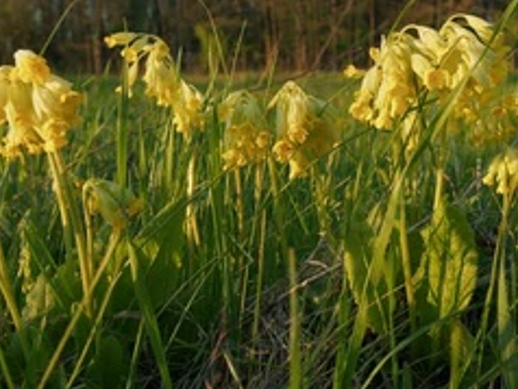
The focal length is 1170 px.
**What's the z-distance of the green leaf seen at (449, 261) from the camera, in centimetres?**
about 43.7 cm

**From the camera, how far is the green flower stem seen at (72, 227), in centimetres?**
about 42.3 cm

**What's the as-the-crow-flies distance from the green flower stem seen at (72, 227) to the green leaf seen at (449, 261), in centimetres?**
about 13.9 cm

